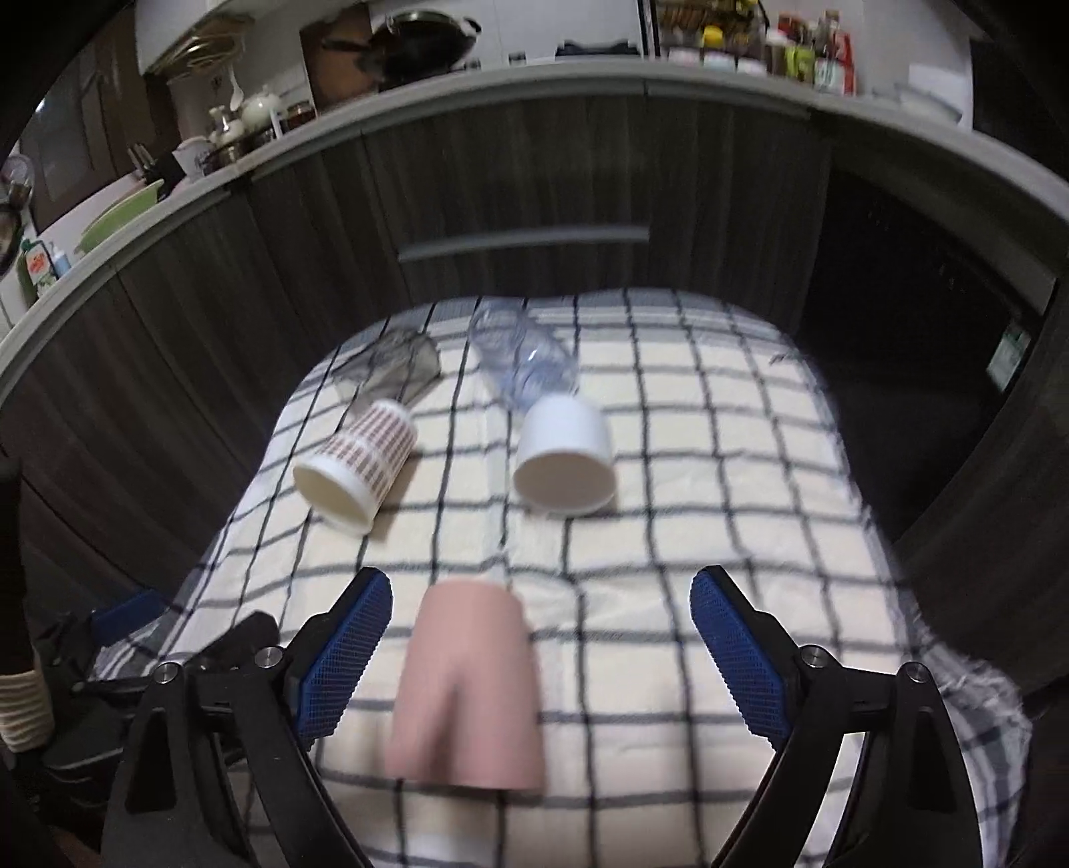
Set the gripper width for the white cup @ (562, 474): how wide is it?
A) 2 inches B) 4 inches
A
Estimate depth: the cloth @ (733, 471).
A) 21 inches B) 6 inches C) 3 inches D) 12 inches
D
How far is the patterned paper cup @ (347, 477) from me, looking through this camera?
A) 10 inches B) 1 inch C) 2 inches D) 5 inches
A
